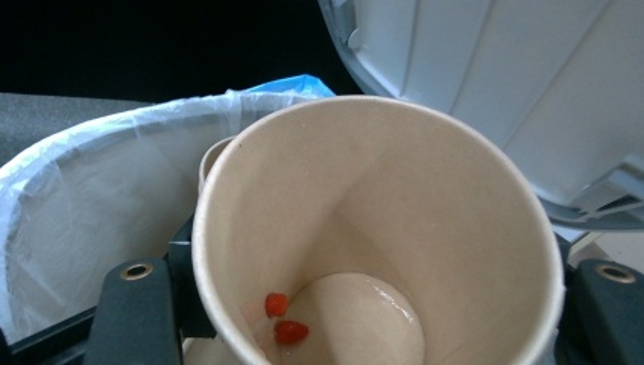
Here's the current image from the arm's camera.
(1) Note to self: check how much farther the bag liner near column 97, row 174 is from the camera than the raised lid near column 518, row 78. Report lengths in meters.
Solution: 0.022 m
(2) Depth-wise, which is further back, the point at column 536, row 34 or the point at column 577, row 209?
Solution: The point at column 577, row 209
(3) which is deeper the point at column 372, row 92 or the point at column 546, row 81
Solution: The point at column 372, row 92
